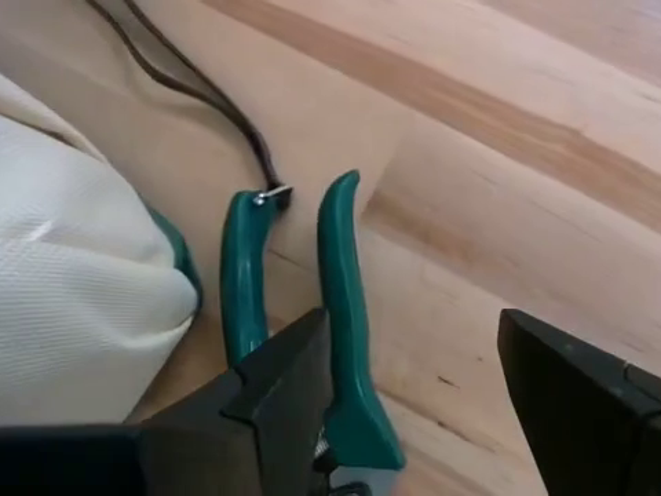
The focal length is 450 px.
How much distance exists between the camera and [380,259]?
0.146 metres

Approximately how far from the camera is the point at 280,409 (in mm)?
67

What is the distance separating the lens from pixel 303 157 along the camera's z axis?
6.00 inches

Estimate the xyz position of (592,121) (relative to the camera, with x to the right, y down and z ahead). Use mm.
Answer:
(85, -41, 135)

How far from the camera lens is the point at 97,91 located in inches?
6.60

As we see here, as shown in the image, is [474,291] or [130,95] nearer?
[474,291]

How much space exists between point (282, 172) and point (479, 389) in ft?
0.316

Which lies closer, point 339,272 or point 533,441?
point 533,441

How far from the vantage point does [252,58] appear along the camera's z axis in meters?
0.157

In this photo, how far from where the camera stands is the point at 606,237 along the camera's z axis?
0.133 meters

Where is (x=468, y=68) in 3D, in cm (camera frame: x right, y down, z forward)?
(4.6, -6.0, 14.3)

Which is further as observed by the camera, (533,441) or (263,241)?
(263,241)

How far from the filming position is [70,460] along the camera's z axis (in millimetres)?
37

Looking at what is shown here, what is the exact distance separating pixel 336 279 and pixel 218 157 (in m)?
0.062

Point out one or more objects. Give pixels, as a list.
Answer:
- dark cord (243, 121)

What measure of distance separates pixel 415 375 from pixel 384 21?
119 millimetres

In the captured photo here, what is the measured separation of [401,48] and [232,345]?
111 mm

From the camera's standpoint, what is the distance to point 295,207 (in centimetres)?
15.2
